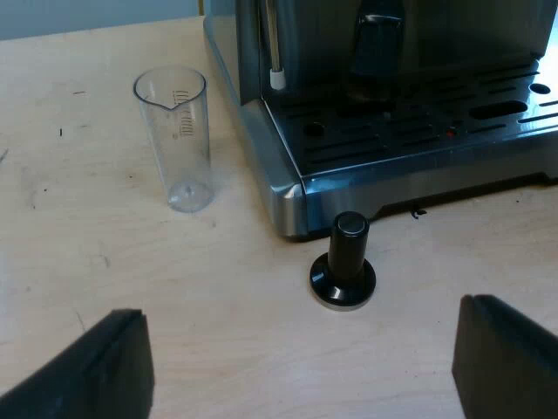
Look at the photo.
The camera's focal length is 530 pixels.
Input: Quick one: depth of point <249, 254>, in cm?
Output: In this image, the depth of point <249, 254> is roughly 41.9 centimetres.
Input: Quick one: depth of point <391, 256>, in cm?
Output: In this image, the depth of point <391, 256> is roughly 42.1 centimetres.
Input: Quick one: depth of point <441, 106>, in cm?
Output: In this image, the depth of point <441, 106> is roughly 46.6 centimetres.
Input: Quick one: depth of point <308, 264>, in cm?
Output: In this image, the depth of point <308, 264> is roughly 41.3 centimetres.
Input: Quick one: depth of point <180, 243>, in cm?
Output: In this image, the depth of point <180, 243> is roughly 42.6 centimetres.
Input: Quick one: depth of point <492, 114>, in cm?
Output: In this image, the depth of point <492, 114> is roughly 47.3 centimetres.
